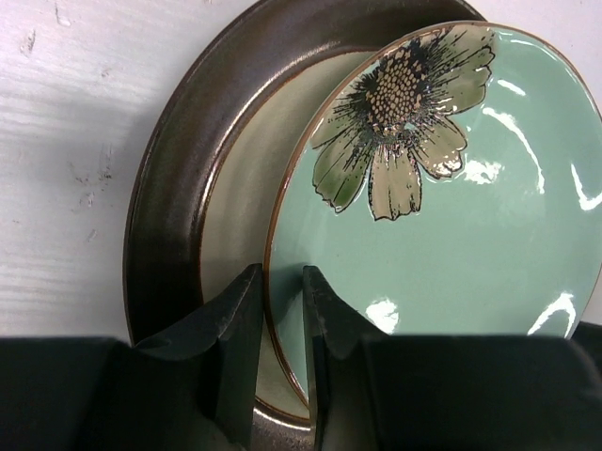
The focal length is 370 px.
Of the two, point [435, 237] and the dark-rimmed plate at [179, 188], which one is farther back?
The more distant is point [435, 237].
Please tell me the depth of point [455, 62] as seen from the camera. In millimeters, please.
Looks like 150 mm.
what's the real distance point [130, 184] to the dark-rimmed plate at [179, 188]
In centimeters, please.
1.9 cm or so.
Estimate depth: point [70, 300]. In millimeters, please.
The depth is 127 mm.
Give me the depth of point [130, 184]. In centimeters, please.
Looks like 13.1 cm.
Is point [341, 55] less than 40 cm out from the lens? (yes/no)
yes
